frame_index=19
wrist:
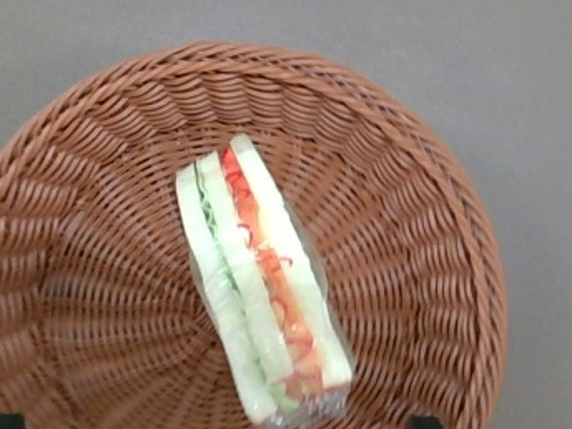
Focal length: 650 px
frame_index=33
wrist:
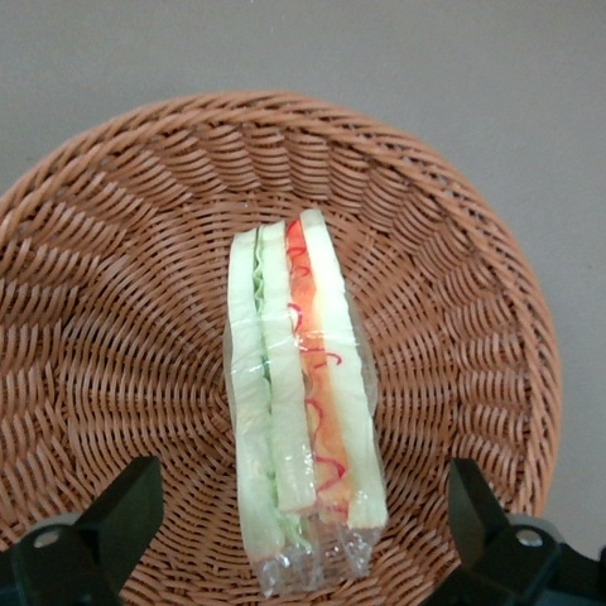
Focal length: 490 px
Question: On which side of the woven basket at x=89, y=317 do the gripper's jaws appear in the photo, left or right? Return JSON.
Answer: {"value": "right"}

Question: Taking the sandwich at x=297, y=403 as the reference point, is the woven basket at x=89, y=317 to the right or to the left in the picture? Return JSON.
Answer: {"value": "left"}

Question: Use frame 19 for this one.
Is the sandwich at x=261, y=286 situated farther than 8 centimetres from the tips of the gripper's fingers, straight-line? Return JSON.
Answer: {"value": true}

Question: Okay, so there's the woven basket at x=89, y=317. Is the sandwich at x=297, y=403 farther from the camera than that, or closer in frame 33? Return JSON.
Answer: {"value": "closer"}

